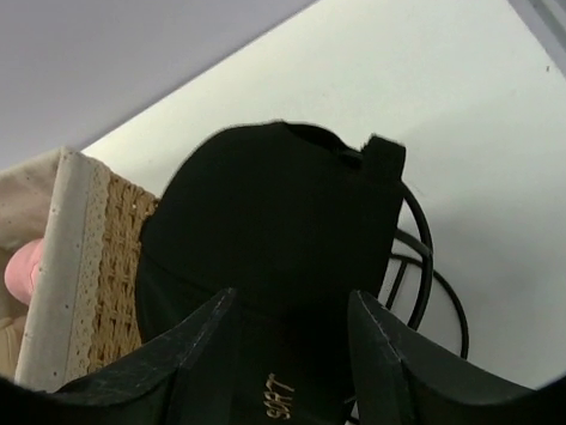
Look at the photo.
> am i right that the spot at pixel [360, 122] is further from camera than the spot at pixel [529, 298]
yes
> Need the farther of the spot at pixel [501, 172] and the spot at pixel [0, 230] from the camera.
spot at pixel [0, 230]
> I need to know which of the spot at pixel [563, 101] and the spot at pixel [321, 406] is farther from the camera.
spot at pixel [563, 101]
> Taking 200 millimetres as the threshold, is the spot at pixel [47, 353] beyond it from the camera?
yes
